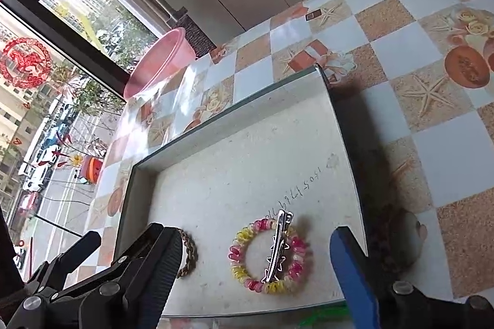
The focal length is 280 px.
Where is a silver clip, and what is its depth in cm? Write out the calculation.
Pixel: (276, 259)
Edges: (269, 282), (288, 211)
Size in pixels = sqrt((288 - 269)^2 + (282 - 211)^2) = 73 px
Real size ≈ 5.8 cm
Depth = focal length * real size / size in pixels = 280 * 5.8 / 73 = 22.2 cm
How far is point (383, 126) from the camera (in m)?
0.22
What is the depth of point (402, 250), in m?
0.17
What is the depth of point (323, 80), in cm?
24.6
